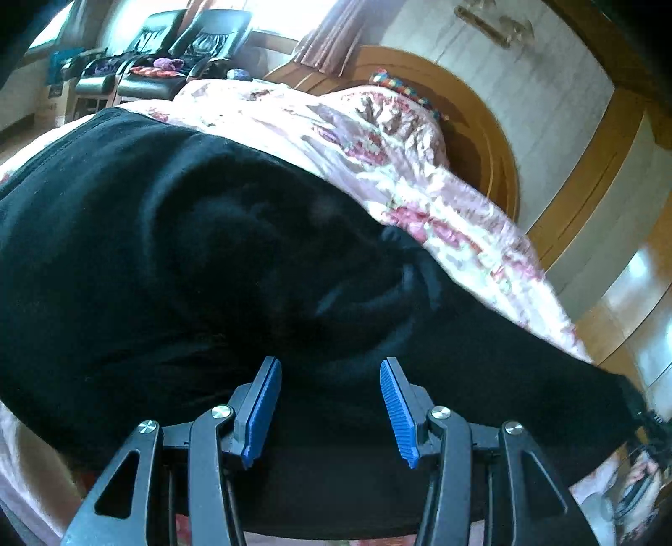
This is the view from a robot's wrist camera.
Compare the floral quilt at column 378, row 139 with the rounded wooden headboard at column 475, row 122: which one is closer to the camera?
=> floral quilt
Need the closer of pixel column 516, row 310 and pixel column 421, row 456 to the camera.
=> pixel column 421, row 456
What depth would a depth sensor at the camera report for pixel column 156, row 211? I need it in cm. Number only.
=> 9.9
